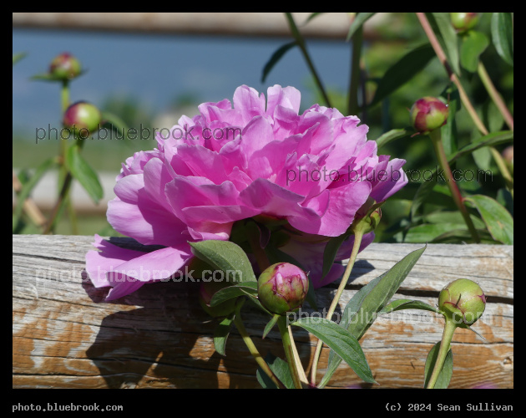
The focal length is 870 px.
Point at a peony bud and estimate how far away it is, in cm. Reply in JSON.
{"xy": [282, 288], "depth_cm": 37.8}
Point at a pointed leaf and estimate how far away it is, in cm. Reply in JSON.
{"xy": [371, 304], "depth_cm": 41.0}
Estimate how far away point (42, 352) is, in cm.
47.4
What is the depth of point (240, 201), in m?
0.40
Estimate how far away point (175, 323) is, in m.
0.48
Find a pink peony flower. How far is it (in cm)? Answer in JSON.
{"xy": [244, 186], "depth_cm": 40.7}
